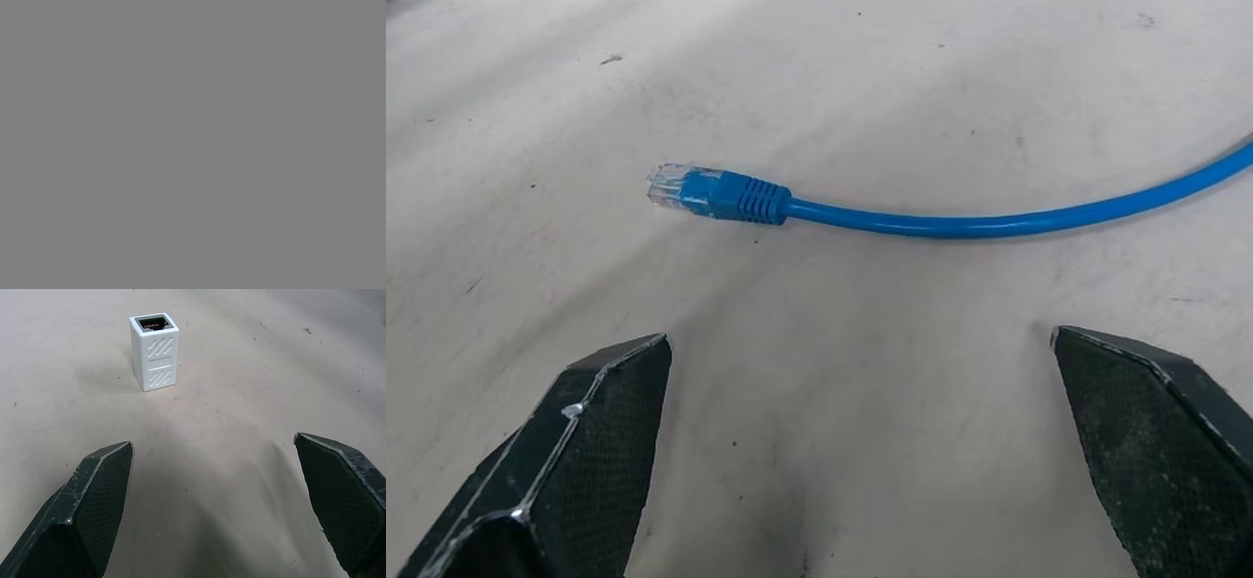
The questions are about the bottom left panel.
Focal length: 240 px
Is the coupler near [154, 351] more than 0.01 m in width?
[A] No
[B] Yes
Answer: [B] Yes
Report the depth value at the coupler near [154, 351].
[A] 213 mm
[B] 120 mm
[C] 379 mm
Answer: [B] 120 mm
